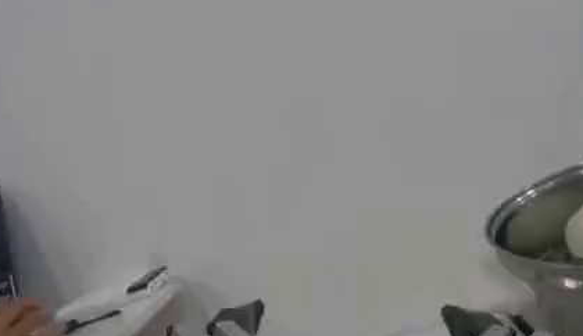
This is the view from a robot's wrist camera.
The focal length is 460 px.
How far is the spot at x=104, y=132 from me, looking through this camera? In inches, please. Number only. 30.4
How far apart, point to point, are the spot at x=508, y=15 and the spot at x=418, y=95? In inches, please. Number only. 6.2
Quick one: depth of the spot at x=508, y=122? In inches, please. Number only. 25.0
